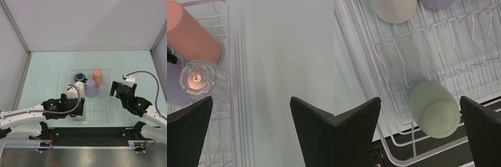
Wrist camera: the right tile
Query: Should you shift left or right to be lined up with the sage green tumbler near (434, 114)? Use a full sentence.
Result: The sage green tumbler near (434, 114) lies to the gripper's right.
